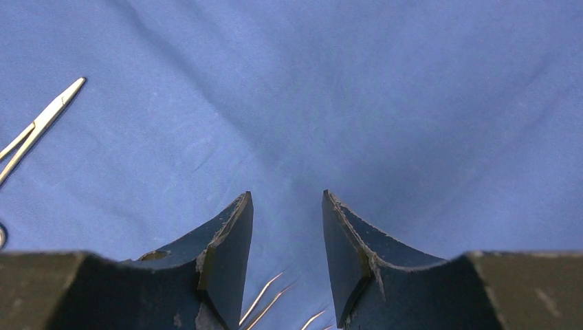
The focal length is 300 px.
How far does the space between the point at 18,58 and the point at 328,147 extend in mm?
207

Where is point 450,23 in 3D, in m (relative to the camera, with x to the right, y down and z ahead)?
(0.107, -0.096, 0.197)

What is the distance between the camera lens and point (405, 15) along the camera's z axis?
195 mm

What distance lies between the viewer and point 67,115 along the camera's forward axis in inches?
7.55

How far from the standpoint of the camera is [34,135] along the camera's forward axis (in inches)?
7.52

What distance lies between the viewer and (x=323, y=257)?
0.683 feet

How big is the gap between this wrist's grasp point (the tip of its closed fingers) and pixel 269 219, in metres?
0.059

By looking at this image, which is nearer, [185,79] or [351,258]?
[351,258]

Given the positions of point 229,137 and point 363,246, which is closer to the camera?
point 363,246

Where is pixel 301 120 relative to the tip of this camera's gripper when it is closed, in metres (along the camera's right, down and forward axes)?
(0.009, -0.047, 0.049)

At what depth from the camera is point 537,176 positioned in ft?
0.684

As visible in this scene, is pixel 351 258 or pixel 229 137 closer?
pixel 351 258

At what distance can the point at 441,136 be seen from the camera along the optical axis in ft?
0.668

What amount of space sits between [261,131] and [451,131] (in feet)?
0.427

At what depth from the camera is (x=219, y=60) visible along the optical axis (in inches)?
7.59

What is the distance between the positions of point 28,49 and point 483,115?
30.2 centimetres

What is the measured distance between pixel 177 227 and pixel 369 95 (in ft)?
0.518

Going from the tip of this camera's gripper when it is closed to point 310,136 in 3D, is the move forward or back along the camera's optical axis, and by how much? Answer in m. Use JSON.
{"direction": "forward", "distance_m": 0.050}

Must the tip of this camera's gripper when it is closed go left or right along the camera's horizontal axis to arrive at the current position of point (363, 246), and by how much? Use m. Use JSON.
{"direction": "right", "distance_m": 0.021}

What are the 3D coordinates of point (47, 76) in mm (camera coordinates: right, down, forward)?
(-156, -57, 189)

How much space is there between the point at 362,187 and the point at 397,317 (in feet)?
0.510

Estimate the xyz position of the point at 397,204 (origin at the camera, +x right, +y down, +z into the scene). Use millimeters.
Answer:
(75, 27, 207)

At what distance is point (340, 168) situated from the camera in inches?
7.99

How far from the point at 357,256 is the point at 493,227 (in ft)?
0.623

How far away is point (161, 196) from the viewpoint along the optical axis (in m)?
0.200
